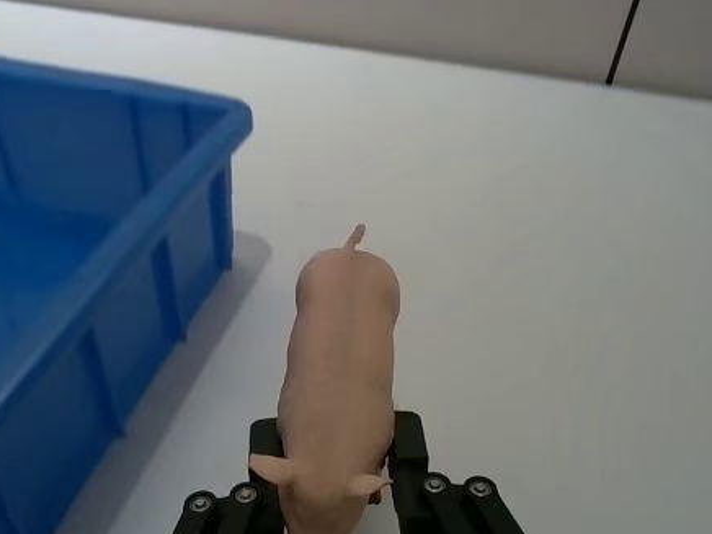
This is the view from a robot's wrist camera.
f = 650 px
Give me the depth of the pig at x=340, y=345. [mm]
approximately 167 millimeters

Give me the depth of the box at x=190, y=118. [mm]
approximately 261 millimeters

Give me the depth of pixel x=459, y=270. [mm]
approximately 305 millimeters

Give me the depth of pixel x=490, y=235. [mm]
approximately 328 millimeters

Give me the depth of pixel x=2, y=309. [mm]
approximately 254 millimeters

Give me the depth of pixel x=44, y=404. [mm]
approximately 163 millimeters

